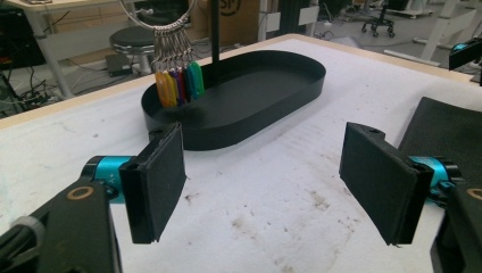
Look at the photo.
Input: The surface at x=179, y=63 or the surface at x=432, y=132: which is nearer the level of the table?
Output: The surface at x=432, y=132
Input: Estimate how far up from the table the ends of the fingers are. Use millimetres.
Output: 103 millimetres
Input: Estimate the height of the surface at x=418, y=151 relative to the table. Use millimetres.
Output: 17 millimetres
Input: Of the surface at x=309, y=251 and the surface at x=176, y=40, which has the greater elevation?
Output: The surface at x=176, y=40
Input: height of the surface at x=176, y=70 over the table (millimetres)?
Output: 62 millimetres
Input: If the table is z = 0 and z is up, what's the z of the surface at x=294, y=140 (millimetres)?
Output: 0 millimetres
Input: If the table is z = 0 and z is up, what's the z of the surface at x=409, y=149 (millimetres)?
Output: 17 millimetres
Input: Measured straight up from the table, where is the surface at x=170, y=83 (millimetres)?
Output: 49 millimetres
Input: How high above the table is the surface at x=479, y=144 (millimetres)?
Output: 17 millimetres
